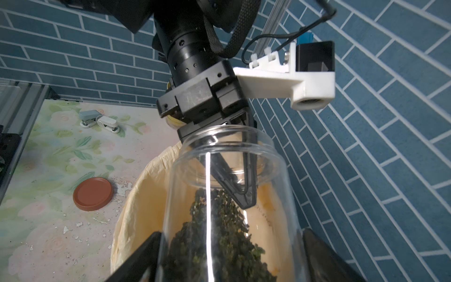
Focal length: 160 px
Centering the claw on the dark olive-green crumbly tea leaves near column 219, row 234 means moving it 0.4 centimeters to the left and 2.5 centimeters up.
In this image, the depth of the dark olive-green crumbly tea leaves near column 219, row 234 is roughly 6.9 centimeters.
